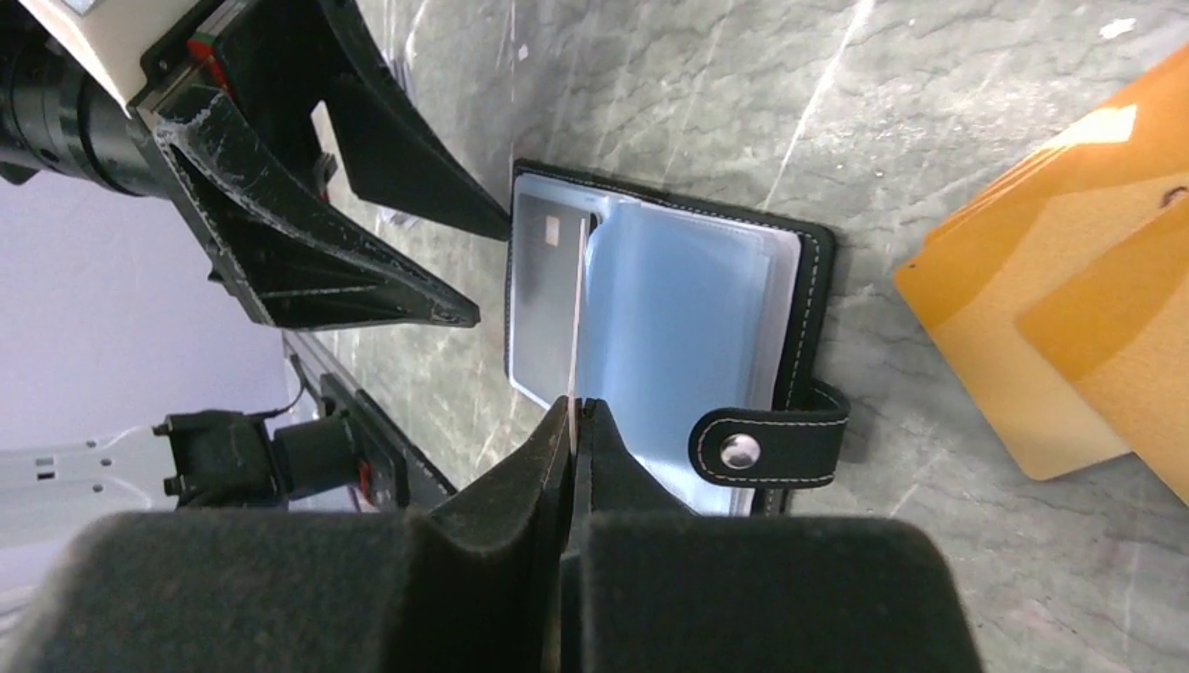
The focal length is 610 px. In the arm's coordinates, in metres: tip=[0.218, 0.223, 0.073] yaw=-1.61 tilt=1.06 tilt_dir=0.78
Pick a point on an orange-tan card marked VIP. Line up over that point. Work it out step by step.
Orange-tan card marked VIP: pixel (1104, 328)
Where the gripper would land: (726, 372)
Offset right in the image: about 0.084 m
Offset up in the image: about 0.027 m
Image right, in the arm's axes = (cos(yaw), sin(yaw)) = (cos(-1.61), sin(-1.61)) = (-0.039, -0.999)
Image up, in the arm's axes = (-sin(yaw), cos(yaw)) = (0.999, -0.039)
Move = offset right * image right + offset up * image up = 0.084 * (-0.039, -0.999) + 0.027 * (0.999, -0.039) = (0.024, -0.085) m
Target = tip + move = (0.218, 0.223) + (0.024, -0.085) = (0.242, 0.138) m
Distance to move = sqrt(0.024^2 + (-0.085)^2) = 0.088 m
Lined up to begin with (within 0.02 m)? 0.088 >= 0.02, so no
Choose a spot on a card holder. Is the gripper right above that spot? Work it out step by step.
Card holder: pixel (785, 435)
Where the gripper would land: (726, 372)
Offset right in the image: about 0.032 m
Offset up in the image: about -0.005 m
Image right, in the arm's axes = (cos(yaw), sin(yaw)) = (cos(-1.61), sin(-1.61)) = (-0.039, -0.999)
Image up, in the arm's axes = (-sin(yaw), cos(yaw)) = (0.999, -0.039)
Move = offset right * image right + offset up * image up = 0.032 * (-0.039, -0.999) + (-0.005) * (0.999, -0.039) = (-0.006, -0.032) m
Target = tip + move = (0.218, 0.223) + (-0.006, -0.032) = (0.212, 0.191) m
Distance to move = sqrt((-0.006)^2 + (-0.032)^2) = 0.033 m
Lined up (within 0.02 m)? 0.033 >= 0.02, so no
